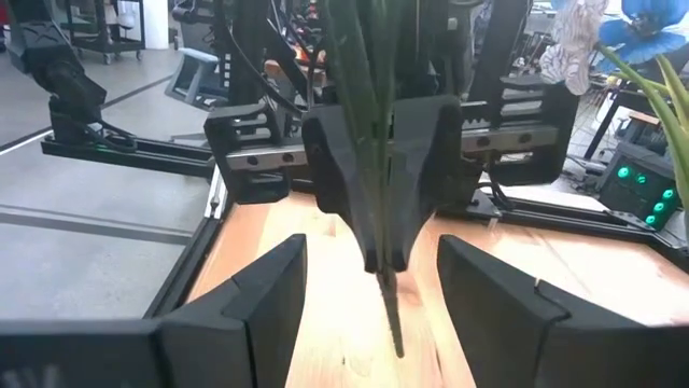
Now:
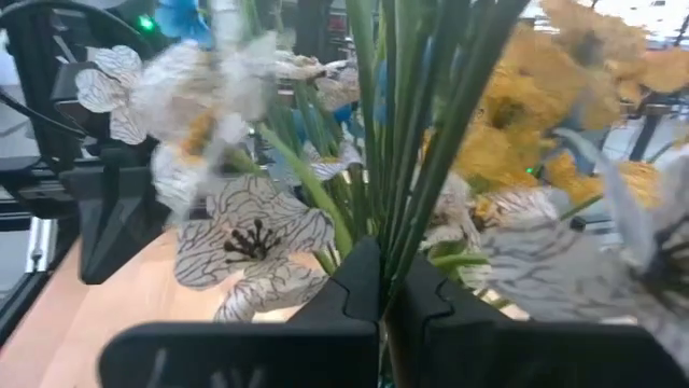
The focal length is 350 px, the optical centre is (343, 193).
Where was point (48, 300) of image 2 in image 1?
[226, 248]
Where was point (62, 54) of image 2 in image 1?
[272, 17]
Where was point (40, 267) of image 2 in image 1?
[216, 214]
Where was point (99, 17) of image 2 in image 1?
out of view
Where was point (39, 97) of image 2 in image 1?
[245, 55]
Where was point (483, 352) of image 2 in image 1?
on the gripper
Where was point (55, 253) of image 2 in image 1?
[225, 205]
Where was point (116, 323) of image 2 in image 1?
hidden
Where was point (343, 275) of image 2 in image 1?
on the gripper
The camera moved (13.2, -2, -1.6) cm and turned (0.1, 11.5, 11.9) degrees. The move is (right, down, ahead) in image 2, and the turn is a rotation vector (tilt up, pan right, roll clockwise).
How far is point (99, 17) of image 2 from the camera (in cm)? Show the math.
Match in image 1: out of view, so can't triangulate
Estimated depth ≈ 24.9 cm
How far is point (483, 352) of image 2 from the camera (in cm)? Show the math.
Match in image 1: it moves with the camera, so can't triangulate
Estimated depth ≈ 4.2 cm
